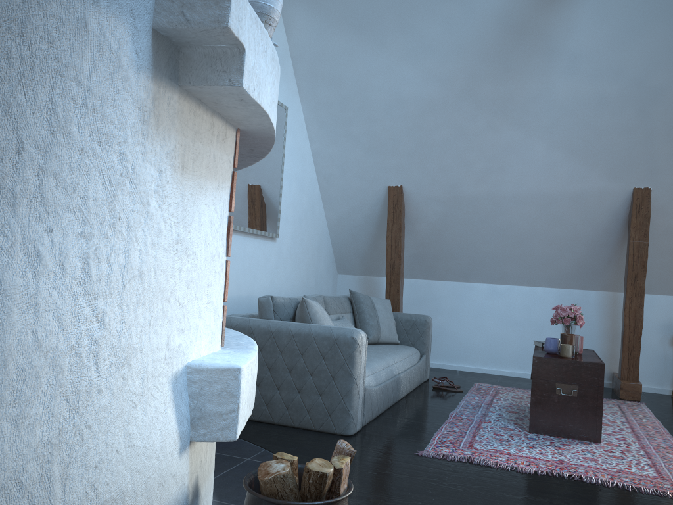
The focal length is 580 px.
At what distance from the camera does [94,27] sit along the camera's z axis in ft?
3.97

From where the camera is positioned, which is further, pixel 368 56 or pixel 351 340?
pixel 368 56

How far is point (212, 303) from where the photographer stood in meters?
1.76

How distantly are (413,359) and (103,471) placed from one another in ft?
13.4

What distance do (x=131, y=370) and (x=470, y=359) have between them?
538cm

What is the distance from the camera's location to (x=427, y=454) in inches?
122

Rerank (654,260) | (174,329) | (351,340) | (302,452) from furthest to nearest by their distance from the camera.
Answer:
(654,260), (351,340), (302,452), (174,329)

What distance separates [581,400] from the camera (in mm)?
3640

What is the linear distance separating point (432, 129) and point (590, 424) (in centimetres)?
288

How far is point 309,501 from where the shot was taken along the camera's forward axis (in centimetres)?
163

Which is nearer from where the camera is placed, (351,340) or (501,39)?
(351,340)

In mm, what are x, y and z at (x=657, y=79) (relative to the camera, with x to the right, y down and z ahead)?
(2493, -1345, 4527)

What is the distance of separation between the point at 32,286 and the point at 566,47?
15.0ft

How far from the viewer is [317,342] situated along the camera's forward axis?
11.3 ft

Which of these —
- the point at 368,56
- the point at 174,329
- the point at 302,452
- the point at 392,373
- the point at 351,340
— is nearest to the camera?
the point at 174,329

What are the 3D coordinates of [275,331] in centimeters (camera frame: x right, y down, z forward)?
(-37, 48, 355)

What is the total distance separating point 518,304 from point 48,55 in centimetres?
566

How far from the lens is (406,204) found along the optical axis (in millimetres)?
5937

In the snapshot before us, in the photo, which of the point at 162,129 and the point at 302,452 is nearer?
the point at 162,129

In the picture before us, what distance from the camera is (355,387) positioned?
339cm

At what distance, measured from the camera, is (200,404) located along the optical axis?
1.57 metres

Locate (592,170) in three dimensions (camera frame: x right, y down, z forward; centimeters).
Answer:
(225, -72, 513)

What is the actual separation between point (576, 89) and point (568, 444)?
2.83 meters
